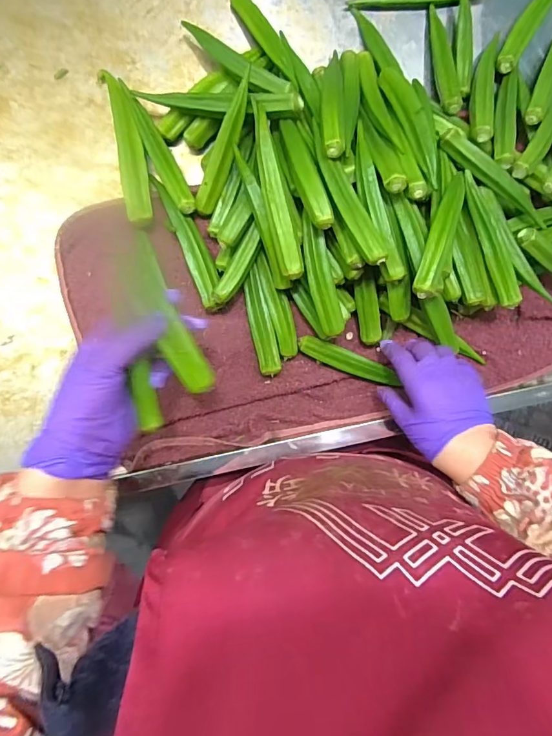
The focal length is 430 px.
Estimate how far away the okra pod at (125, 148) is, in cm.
44.1
